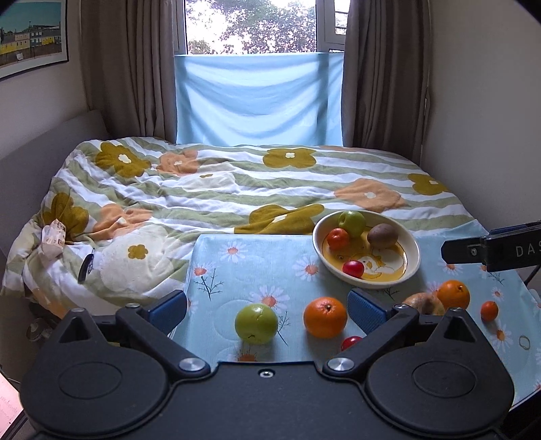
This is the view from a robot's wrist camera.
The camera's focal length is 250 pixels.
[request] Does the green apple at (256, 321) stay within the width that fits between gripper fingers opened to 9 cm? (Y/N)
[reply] Y
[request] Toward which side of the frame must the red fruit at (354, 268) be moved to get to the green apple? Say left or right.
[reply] left
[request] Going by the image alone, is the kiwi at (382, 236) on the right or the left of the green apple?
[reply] right
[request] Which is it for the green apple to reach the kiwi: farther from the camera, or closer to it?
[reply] farther
